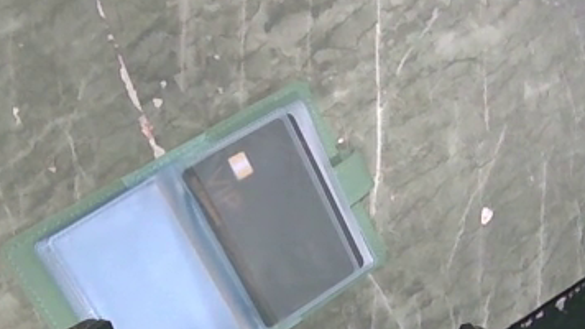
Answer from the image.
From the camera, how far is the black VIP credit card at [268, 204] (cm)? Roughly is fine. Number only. 30
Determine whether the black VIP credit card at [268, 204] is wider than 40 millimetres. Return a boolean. True
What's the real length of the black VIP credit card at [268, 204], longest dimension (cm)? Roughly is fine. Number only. 9
